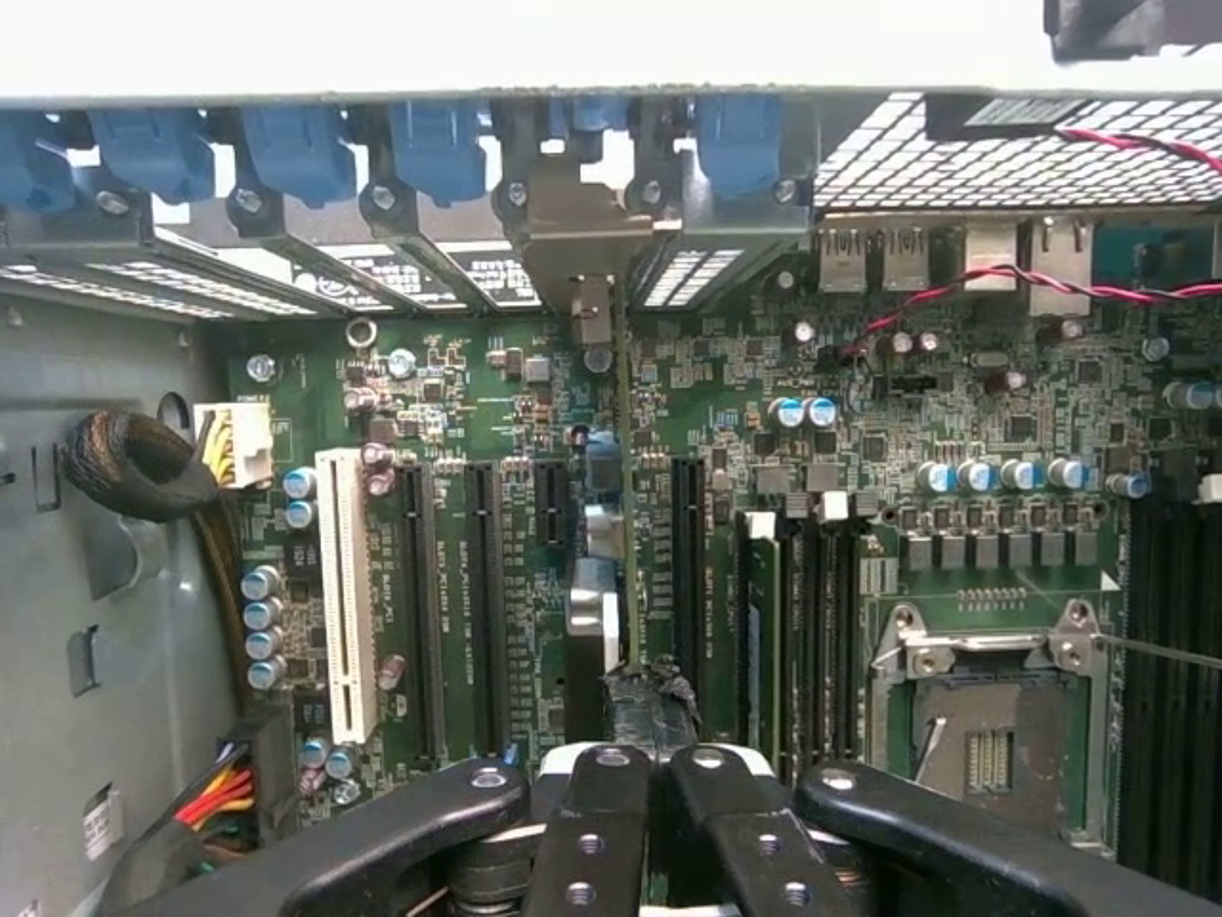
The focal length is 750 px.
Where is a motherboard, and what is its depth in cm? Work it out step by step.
Position in the image: (860, 533)
Endpoints: (243, 524), (1126, 560)
Size in the image = √((1126 − 243)² + (560 − 524)²) = 884 px
True size ≈ 27.4 cm
Depth = focal length × true size / size in the image = 750 × 27.4 / 884 = 23.2 cm
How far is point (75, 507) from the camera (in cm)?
16.7
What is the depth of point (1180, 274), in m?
0.223
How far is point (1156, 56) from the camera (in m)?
0.075
